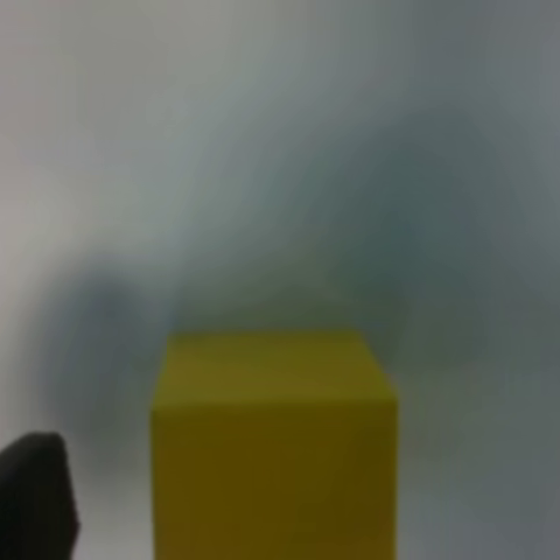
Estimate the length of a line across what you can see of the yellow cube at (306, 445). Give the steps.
Physical size ≈ 3.8 cm
Endpoints: (151, 445), (397, 445)
Size in pixels = 397 - 151 = 246 px
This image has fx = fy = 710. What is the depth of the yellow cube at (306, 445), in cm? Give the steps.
Depth = focal length × physical size / size in pixels = 710 × 3.8 / 246 = 11.0 cm
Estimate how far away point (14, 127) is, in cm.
13.5
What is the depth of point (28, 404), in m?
0.14
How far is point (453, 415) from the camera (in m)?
0.15
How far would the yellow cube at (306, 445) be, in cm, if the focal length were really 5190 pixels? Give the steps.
Depth = focal length × physical size / size in pixels = 5190 × 3.8 / 246 = 80.2 cm
